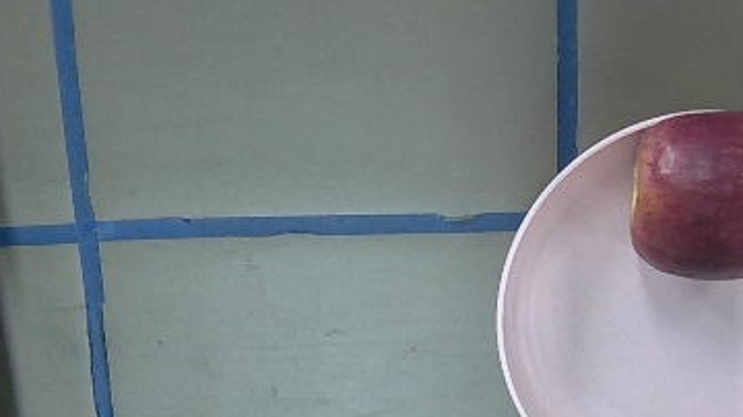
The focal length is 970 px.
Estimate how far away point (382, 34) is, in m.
0.462
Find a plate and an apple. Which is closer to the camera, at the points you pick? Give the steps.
Plate: at (698, 399), depth ≈ 49.3 cm
Apple: at (717, 176), depth ≈ 39.7 cm
Compare the depths: 39.7 < 49.3
Answer: apple
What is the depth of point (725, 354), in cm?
48.9
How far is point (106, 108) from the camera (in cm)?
47.0
